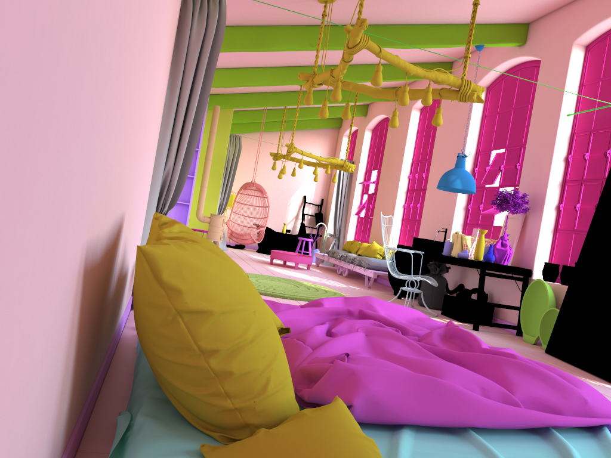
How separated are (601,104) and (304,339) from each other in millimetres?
5422

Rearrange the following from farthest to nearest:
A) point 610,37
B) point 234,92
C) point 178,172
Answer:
point 234,92
point 610,37
point 178,172

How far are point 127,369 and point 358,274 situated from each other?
31.0 ft

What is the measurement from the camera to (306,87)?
5713 mm

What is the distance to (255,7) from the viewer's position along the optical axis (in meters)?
5.73

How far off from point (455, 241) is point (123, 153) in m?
6.13

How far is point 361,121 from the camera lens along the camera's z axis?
13.4m

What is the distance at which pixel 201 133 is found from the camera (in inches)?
355

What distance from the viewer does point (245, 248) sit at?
47.6 feet

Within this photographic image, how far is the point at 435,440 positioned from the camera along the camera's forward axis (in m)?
1.82

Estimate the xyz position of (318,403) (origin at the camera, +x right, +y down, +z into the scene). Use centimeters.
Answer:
(4, 58, 183)

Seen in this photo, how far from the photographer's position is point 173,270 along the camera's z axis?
1389 millimetres

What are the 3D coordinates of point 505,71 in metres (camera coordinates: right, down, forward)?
(3.00, -2.47, 7.96)

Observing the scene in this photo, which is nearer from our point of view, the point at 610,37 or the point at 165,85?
the point at 165,85

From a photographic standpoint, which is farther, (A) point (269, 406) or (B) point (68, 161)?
(A) point (269, 406)

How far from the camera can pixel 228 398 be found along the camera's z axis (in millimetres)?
1507

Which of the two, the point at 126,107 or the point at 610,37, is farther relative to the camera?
the point at 610,37

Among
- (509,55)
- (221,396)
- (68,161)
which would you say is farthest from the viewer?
(509,55)

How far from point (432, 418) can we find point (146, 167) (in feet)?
7.72

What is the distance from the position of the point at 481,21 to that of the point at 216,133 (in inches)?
237

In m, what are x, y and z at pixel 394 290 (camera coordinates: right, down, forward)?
(1.46, 0.91, 8.73)

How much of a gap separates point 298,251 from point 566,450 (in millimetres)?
12036

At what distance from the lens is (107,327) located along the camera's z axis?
2337 mm
